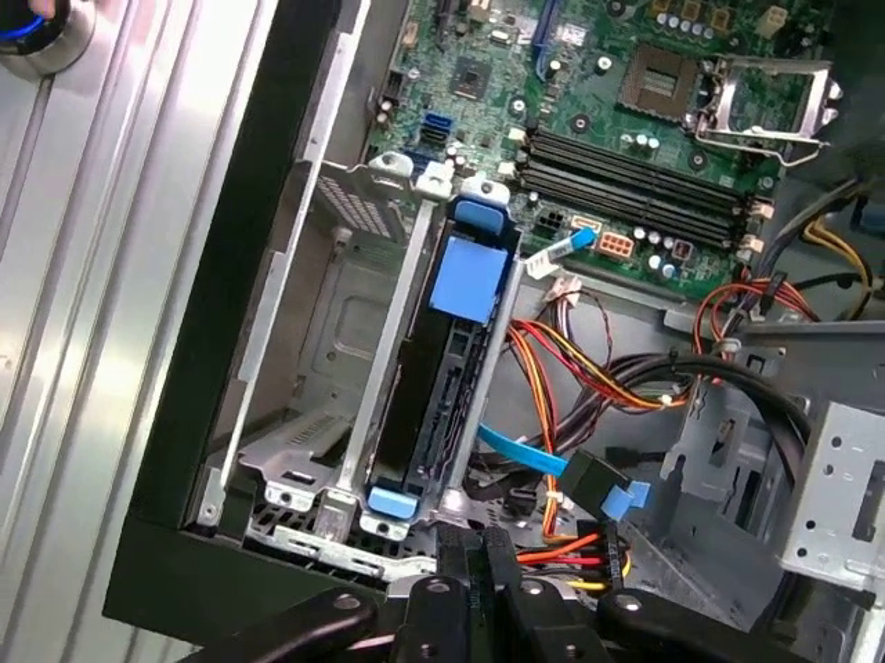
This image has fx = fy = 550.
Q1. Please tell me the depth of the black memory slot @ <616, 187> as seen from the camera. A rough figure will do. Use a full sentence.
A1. Along the camera's viewing axis, the black memory slot @ <616, 187> is 33 centimeters out.

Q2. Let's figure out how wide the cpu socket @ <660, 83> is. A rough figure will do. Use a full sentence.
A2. The span of the cpu socket @ <660, 83> from edge to edge is 4 centimeters.

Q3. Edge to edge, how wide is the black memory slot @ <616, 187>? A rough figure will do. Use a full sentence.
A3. The width of the black memory slot @ <616, 187> is 4 centimeters.

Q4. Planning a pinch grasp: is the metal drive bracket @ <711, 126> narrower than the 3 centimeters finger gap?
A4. No

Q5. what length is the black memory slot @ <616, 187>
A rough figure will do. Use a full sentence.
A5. Based on the photo, the length of the black memory slot @ <616, 187> is estimated at 14 centimeters.

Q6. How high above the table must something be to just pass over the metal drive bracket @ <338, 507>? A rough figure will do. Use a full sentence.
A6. Measured up from the table, the highest point of the metal drive bracket @ <338, 507> is at 16 centimeters.

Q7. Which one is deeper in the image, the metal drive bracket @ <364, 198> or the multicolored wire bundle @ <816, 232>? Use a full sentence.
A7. Ranking the multicolored wire bundle @ <816, 232> and the metal drive bracket @ <364, 198> by depth, the farther comes out as the multicolored wire bundle.

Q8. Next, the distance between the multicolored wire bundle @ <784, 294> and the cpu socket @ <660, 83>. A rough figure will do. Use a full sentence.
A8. The distance separating the multicolored wire bundle @ <784, 294> and the cpu socket @ <660, 83> is roughly 15 centimeters.

